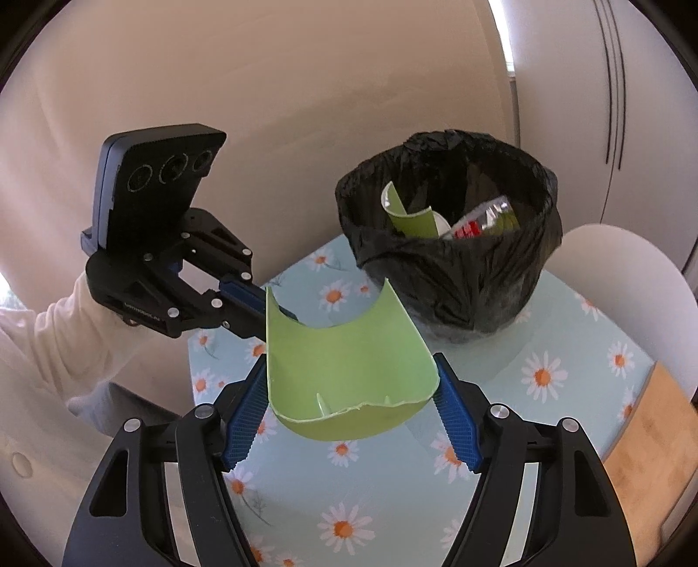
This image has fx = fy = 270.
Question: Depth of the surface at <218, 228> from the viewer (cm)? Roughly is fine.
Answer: 19

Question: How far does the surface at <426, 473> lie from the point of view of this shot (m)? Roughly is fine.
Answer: 0.23

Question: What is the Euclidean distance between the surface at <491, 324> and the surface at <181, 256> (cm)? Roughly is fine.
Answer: 28

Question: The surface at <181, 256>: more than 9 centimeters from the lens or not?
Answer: yes

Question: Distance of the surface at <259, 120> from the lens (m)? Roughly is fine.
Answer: 0.38

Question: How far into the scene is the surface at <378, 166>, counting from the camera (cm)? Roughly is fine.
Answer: 33

